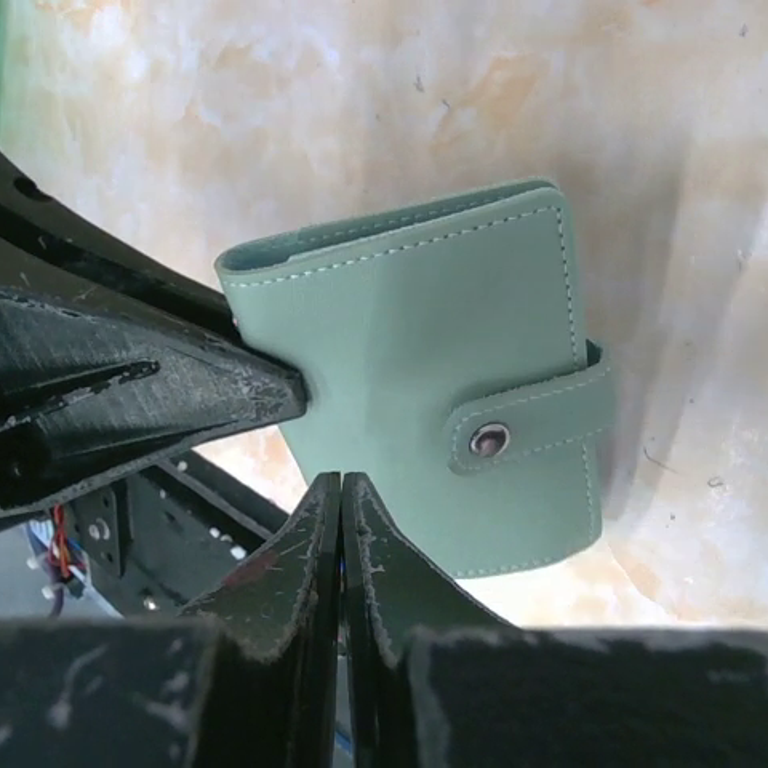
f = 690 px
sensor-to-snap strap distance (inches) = 6.3
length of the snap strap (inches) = 1.6
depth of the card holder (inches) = 5.9
